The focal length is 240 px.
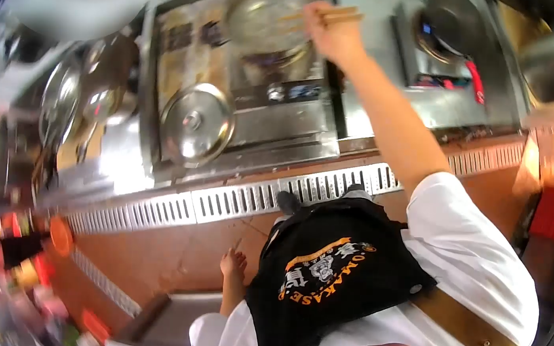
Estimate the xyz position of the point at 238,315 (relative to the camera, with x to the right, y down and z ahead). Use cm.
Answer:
(-7.0, 22.0, 33.3)

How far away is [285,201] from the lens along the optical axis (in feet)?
4.860

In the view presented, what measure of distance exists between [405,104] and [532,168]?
231.3 cm

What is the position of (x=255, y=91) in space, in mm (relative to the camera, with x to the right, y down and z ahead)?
(-86, -288, 835)

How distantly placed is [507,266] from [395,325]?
0.128m

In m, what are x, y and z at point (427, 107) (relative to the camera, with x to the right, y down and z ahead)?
(0.610, -0.281, 0.839)

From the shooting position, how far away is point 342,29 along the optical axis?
1.058 ft

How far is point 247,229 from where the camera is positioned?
56.52 inches

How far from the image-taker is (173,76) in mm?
853

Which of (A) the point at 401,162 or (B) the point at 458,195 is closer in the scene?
(B) the point at 458,195

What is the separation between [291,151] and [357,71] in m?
0.639

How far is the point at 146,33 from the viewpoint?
28.02 inches

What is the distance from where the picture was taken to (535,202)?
1258 mm

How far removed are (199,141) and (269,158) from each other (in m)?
0.295

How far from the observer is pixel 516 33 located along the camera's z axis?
54.3 centimetres

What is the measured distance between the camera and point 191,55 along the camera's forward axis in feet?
2.808

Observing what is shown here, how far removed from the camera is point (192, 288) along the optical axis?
4.960 ft

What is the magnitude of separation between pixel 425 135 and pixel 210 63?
820 millimetres

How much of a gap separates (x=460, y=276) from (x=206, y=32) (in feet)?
2.698
